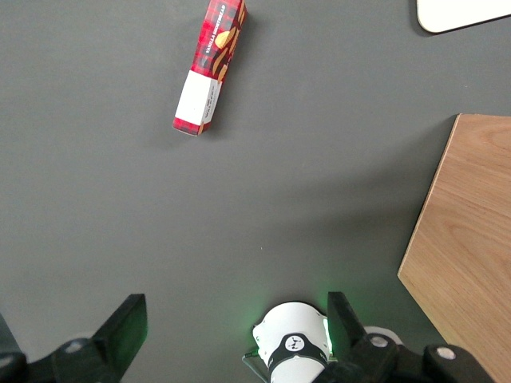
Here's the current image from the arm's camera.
From the gripper's perspective, how far above or below its aim is the red cookie box seen at (210, 66)? [centimeters] Just the number. Count down as positive.
=> -19.1
Forward gap along the approach axis between gripper tips and the red cookie box seen at (210, 66)? [centimeters] Just the number.
=> 32.7
In order to align with the red cookie box seen at (210, 66), should the arm translate left or right?
=> left
